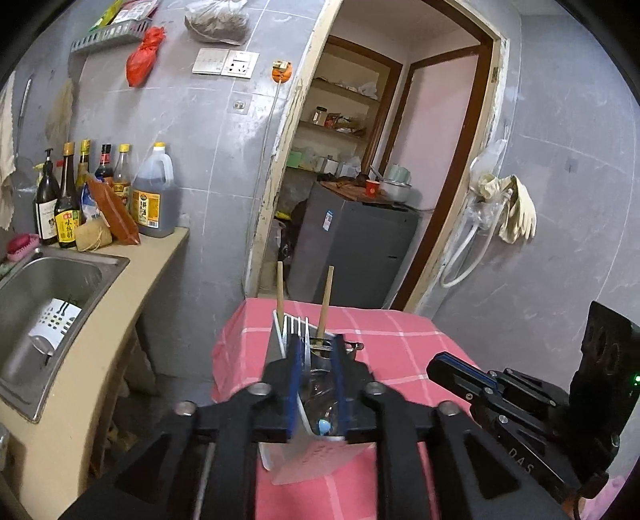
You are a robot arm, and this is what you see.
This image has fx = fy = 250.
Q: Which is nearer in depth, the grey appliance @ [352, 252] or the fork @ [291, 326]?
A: fork
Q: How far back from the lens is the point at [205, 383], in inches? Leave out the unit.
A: 39.7
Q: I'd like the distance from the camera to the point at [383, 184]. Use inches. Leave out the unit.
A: 50.6
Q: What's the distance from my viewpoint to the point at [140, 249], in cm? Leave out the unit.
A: 48.7
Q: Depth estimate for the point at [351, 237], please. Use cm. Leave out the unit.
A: 118.9
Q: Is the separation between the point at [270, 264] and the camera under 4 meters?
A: yes
